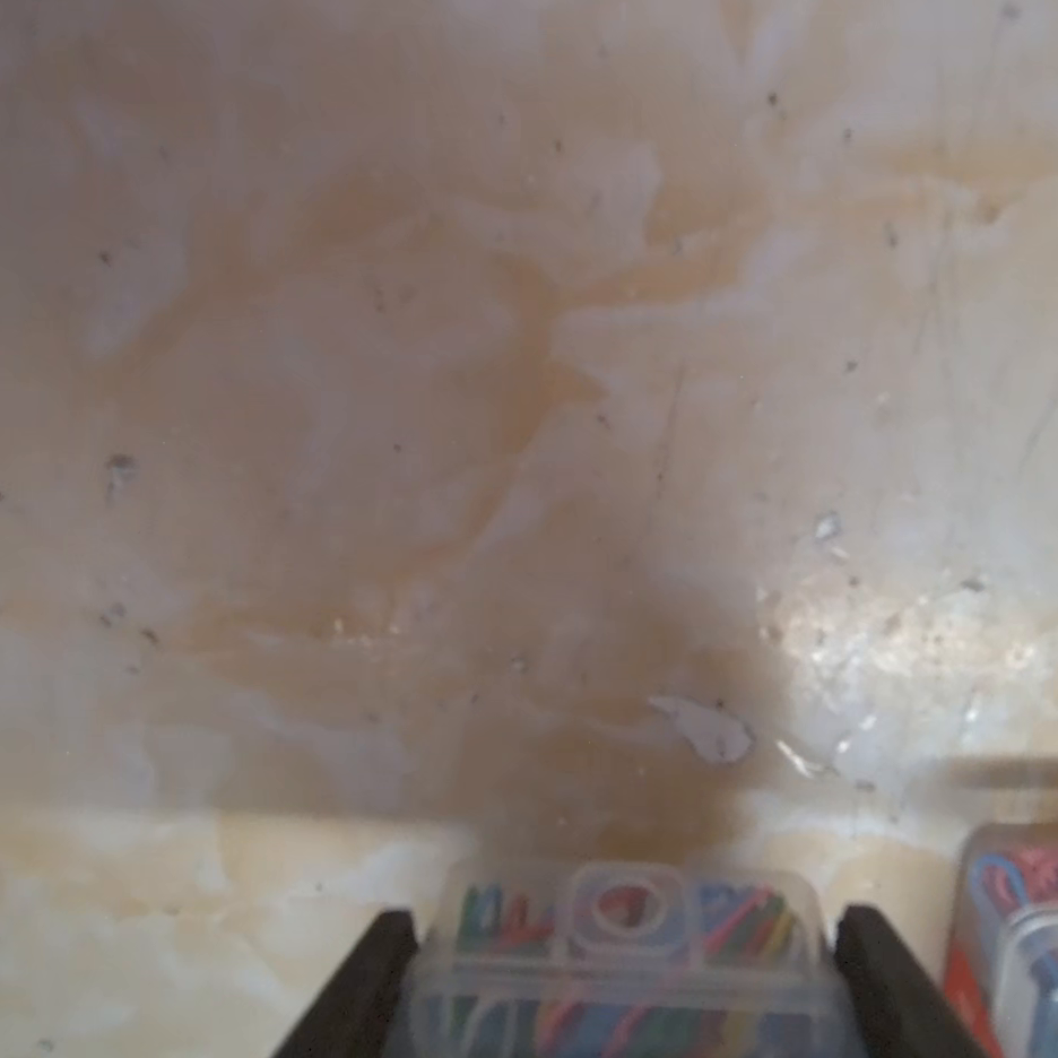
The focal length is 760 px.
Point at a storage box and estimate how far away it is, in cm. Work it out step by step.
Position in the image: (622, 1051)
Edge pixels: (392, 1033), (857, 1033)
Apparent span = 857 − 392 = 465 px
Real span ≈ 4.8 cm
Depth = focal length × real span ÷ apparent span = 760 × 4.8 ÷ 465 = 7.8 cm
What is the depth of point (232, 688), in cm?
10.7
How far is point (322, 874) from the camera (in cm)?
11.7
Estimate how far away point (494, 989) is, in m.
0.081
